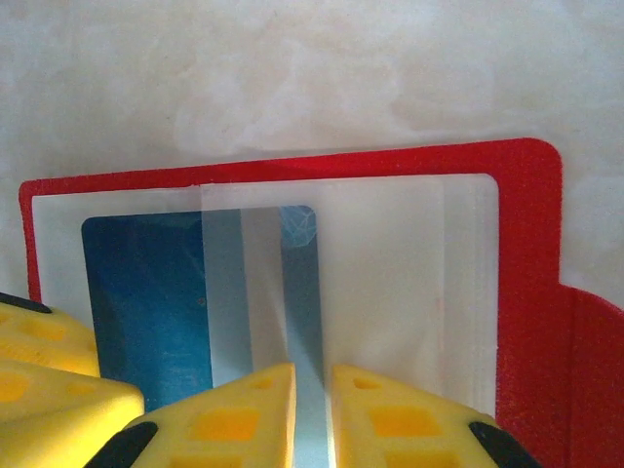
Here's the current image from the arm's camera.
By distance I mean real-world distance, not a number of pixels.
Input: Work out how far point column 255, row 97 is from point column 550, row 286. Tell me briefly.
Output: Estimated: 8.0 cm.
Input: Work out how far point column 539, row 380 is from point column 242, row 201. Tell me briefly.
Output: Estimated: 7.9 cm.
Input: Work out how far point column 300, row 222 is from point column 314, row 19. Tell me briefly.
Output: Estimated: 4.8 cm.
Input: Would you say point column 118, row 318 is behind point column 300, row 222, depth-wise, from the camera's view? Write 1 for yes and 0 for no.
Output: 1
